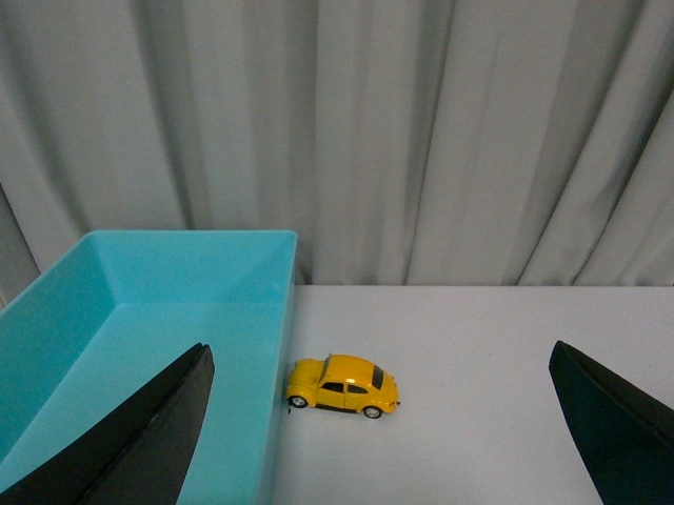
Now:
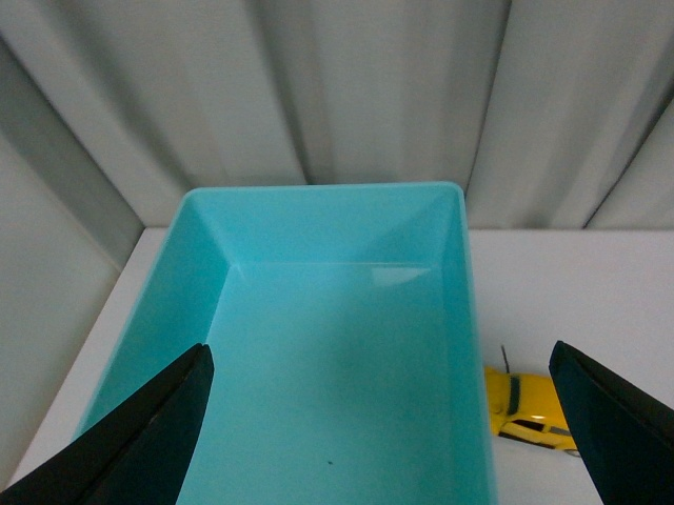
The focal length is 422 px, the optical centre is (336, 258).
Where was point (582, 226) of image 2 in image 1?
[402, 283]
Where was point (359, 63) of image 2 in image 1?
[226, 145]
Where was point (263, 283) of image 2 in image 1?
[144, 319]
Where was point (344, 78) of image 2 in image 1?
[217, 155]
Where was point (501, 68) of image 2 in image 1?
[317, 155]
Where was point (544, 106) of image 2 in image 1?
[348, 182]
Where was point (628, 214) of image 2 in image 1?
[427, 272]
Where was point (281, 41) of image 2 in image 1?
[175, 129]
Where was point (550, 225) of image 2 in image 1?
[377, 282]
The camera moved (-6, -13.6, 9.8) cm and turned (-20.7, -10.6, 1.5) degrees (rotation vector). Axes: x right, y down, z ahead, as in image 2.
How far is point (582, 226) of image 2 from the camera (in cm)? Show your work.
Same point in image 1: (402, 283)
Lens distortion: small
Without the rotation = (402, 283) rotated by (20.7, 10.6, -1.5) degrees = (490, 120)
Disparity in y = 120 - 226 = -106 px
Pixels from centre = 120 - 258 = -138 px
Depth = (focal length * move down - pixels from centre * move ahead) / disparity = (422 * (-13.6) - (-138) * 9.8) / (-106) = (-5739.2 - (-1352.4)) / (-106) = -4386.8 / (-106) = 41.4 cm
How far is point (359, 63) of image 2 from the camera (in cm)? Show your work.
Same point in image 1: (226, 145)
Lens distortion: small
Without the rotation = (226, 145) rotated by (20.7, 10.6, -1.5) degrees = (289, -35)
Disparity in y = -35 - 63 = -98 px
Pixels from centre = -35 - 258 = -293 px
Depth = (focal length * move down - pixels from centre * move ahead) / disparity = (422 * (-13.6) - (-293) * 9.8) / (-98) = (-5739.2 - (-2871.4)) / (-98) = -2867.8 / (-98) = 29.3 cm
